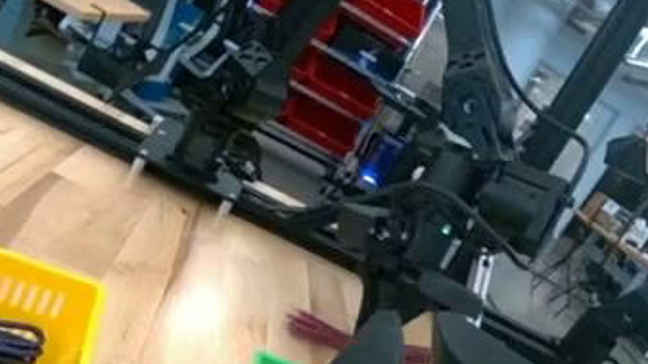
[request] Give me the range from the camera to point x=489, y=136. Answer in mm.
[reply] 558 mm.
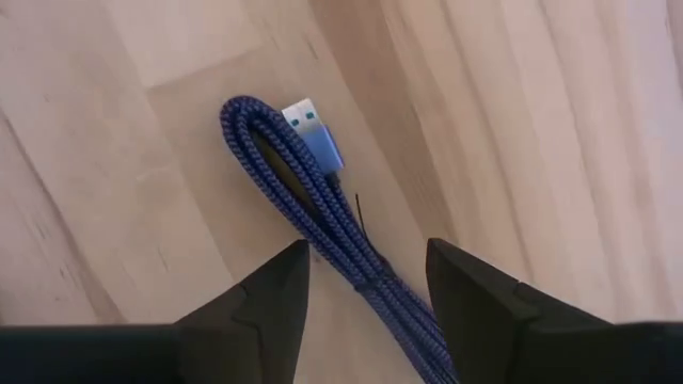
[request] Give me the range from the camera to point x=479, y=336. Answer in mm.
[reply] 75 mm.
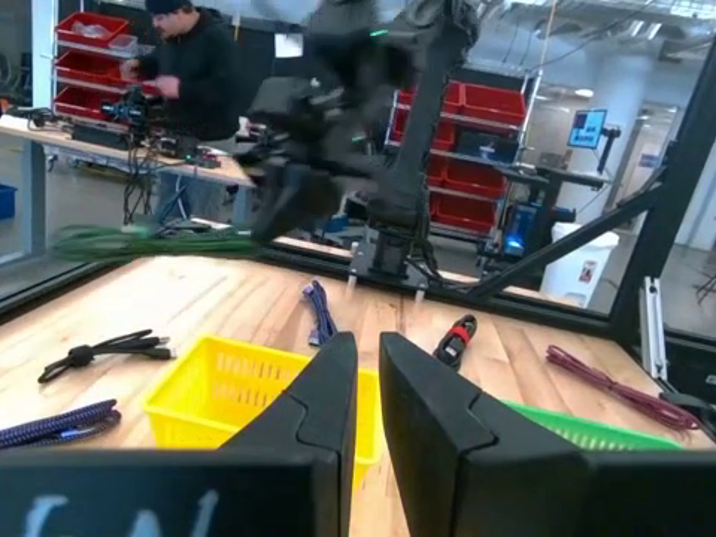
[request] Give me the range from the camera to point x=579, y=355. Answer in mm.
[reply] 697 mm.
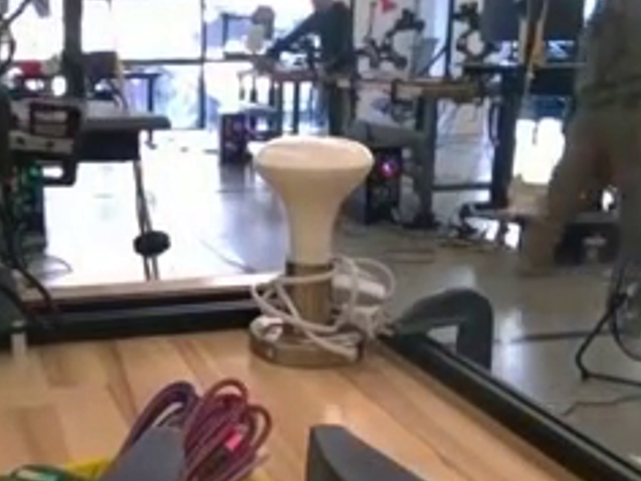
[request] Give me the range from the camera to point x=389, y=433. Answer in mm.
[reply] 599 mm.
